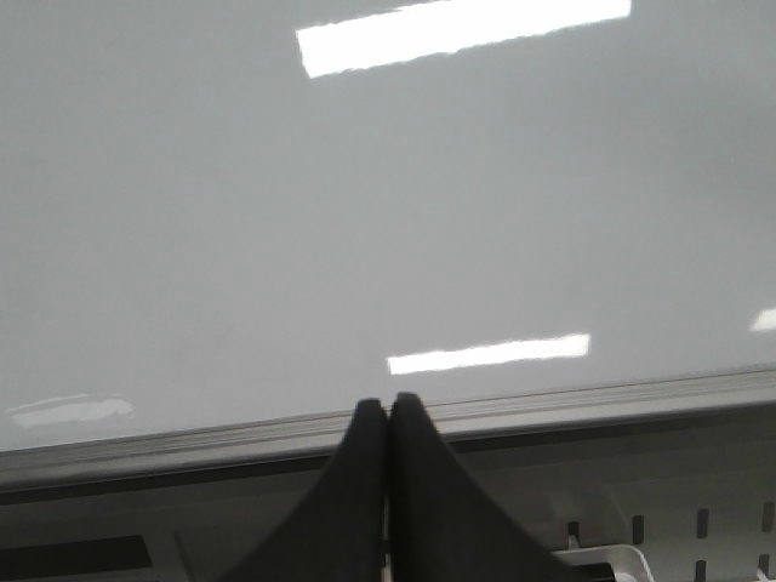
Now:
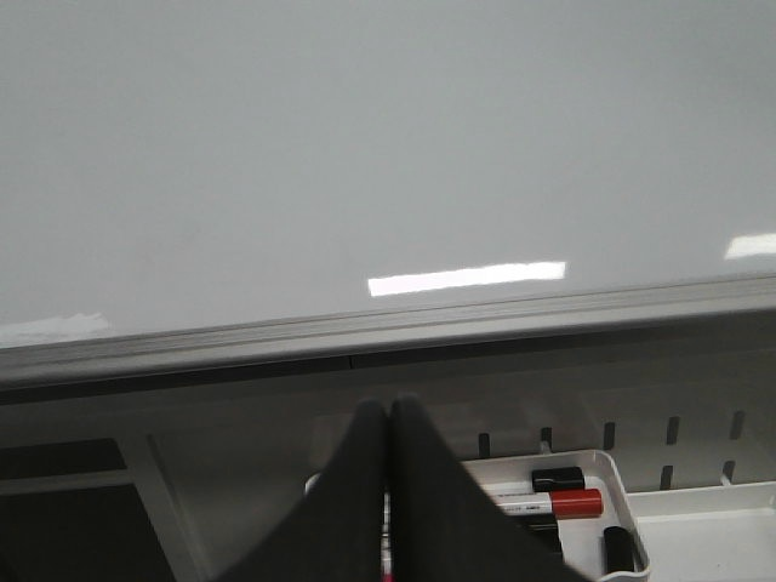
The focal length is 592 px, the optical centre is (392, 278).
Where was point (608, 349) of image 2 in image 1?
[629, 442]
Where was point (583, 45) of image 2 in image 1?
[587, 154]
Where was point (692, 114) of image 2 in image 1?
[695, 214]
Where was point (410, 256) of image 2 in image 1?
[431, 351]
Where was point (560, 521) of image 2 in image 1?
out of view
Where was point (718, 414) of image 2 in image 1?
[747, 505]
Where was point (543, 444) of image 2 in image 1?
[571, 539]
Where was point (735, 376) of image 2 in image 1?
[761, 466]
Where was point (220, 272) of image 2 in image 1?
[250, 369]
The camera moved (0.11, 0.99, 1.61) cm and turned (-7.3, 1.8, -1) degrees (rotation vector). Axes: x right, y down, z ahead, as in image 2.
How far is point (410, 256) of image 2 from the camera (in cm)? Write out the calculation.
Same point in image 1: (431, 351)
Lens distortion: small
Corrected for the turn = (431, 351) rotated by (7.3, -1.8, 1) degrees = (411, 276)
Shift in y = 276 - 256 = 20 px
Pixels from centre = 276 - 278 = -2 px
Depth = (focal length · move down - pixels from centre · move ahead) / shift = (592 · 0.99 - (-2) · 1.61) / 20 = (586.08 - (-3.22)) / 20 = 589.3 / 20 = 29.5 cm
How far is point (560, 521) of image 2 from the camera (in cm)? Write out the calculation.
Same point in image 1: out of view, so can't triangulate
Depth by eye ≈ 36.7 cm
